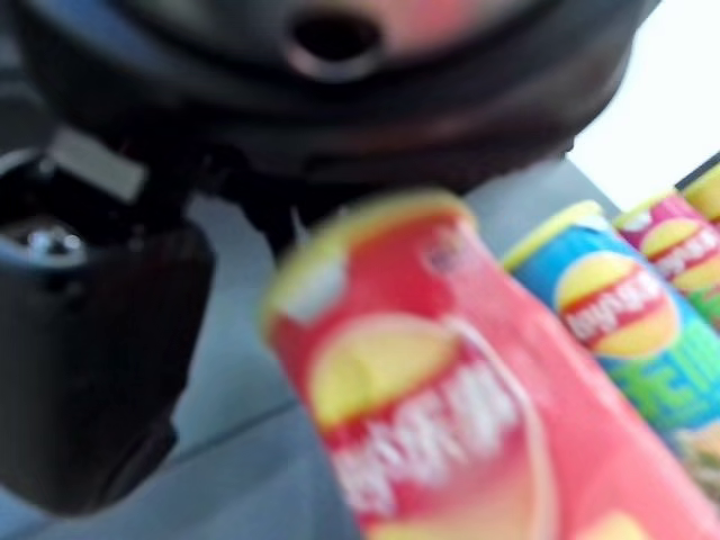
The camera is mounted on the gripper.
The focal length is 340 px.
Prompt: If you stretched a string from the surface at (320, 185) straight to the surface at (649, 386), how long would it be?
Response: 0.174 m

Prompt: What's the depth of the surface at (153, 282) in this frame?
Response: 0.063 m

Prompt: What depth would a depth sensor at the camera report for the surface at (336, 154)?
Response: 0.052 m

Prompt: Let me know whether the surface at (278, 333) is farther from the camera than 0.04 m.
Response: yes

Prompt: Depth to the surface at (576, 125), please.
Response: 0.056 m

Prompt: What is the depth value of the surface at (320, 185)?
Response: 0.068 m

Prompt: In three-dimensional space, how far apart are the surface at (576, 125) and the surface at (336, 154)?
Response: 0.040 m

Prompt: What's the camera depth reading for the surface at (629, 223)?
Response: 0.249 m

